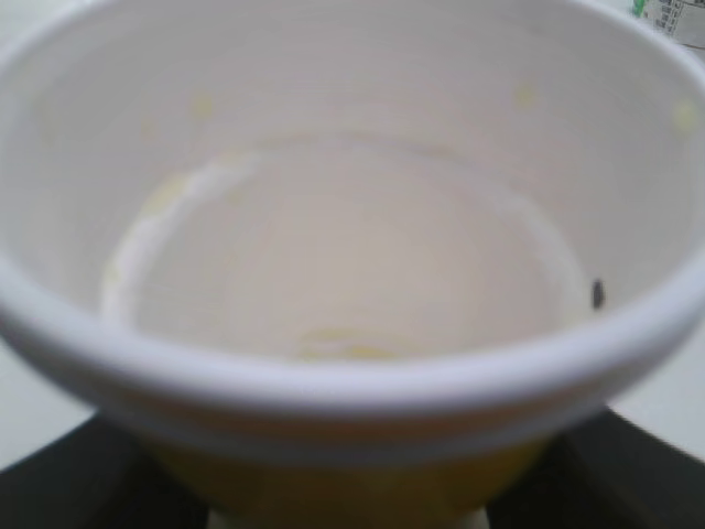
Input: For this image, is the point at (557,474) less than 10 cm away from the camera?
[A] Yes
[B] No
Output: A
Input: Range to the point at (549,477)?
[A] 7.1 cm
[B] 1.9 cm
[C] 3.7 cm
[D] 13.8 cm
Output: A
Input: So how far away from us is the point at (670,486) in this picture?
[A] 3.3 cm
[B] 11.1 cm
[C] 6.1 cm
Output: C
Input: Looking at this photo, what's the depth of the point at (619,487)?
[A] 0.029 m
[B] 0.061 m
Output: B
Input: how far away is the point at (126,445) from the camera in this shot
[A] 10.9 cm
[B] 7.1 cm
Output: B
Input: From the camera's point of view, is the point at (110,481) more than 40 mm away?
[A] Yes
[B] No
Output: A
